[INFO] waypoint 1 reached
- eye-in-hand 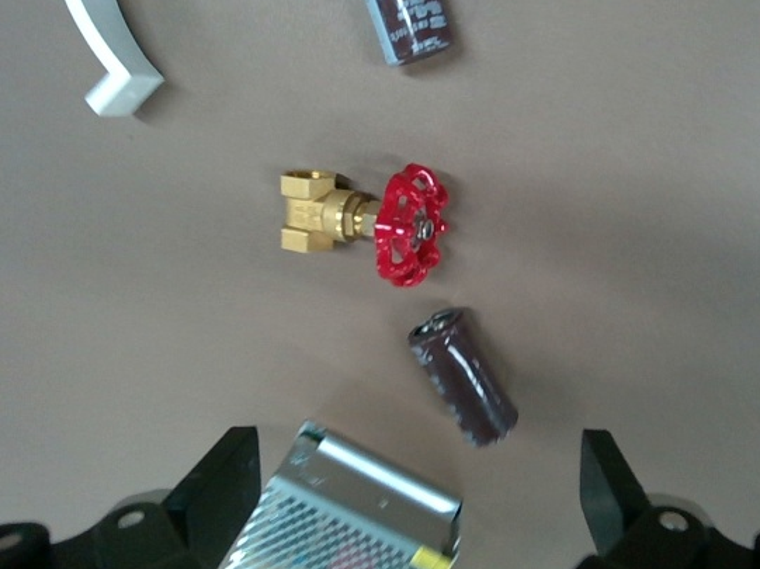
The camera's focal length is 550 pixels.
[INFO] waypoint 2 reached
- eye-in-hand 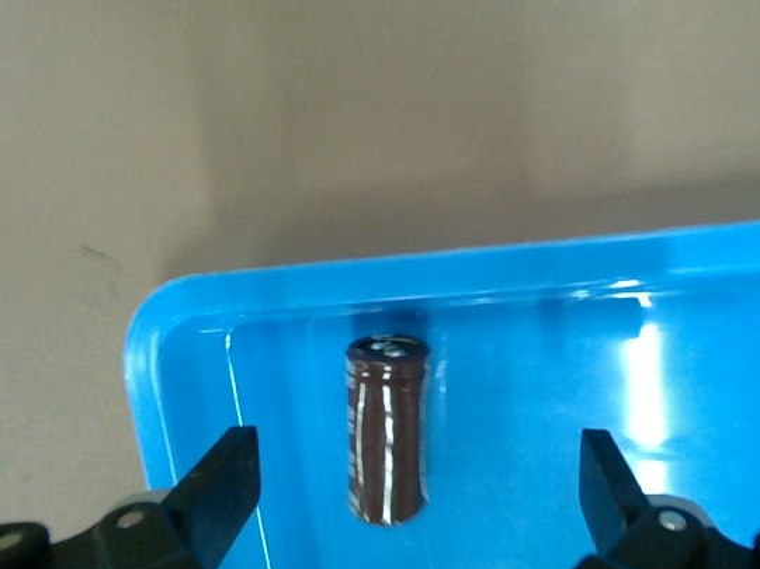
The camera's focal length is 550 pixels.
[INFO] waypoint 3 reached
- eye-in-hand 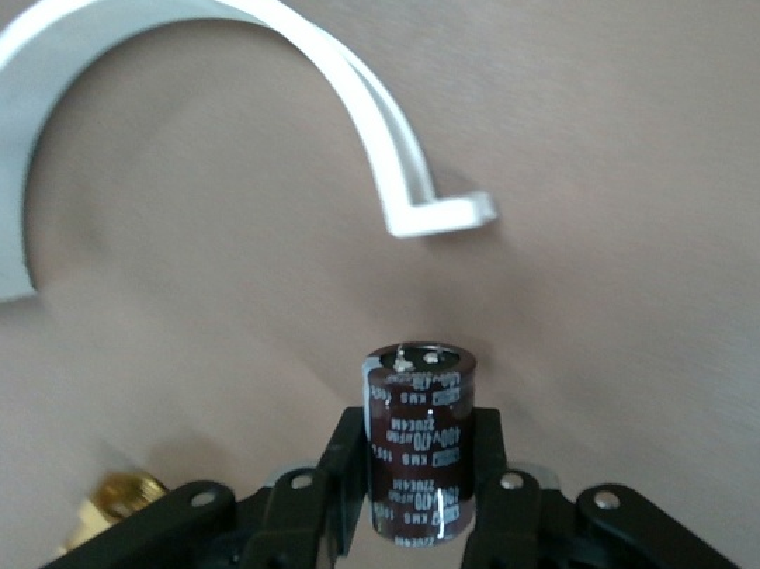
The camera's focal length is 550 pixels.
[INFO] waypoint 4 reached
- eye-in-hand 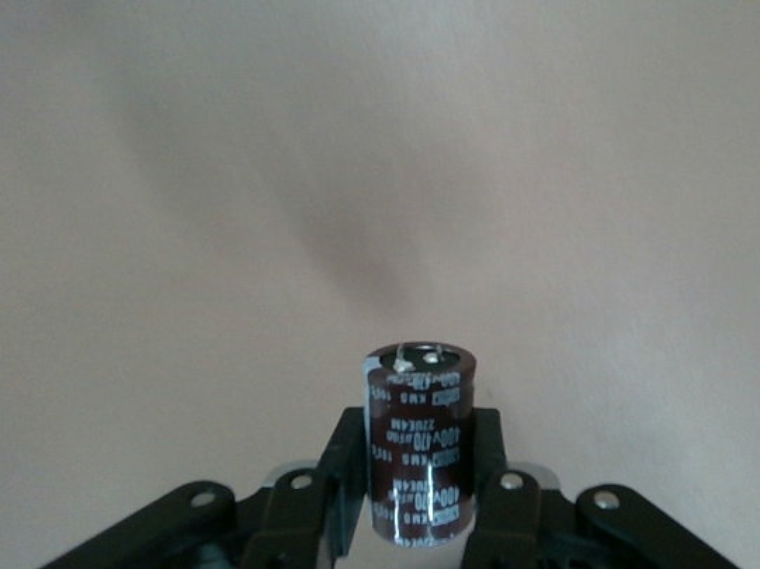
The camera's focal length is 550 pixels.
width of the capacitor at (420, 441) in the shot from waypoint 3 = 1.1 inches
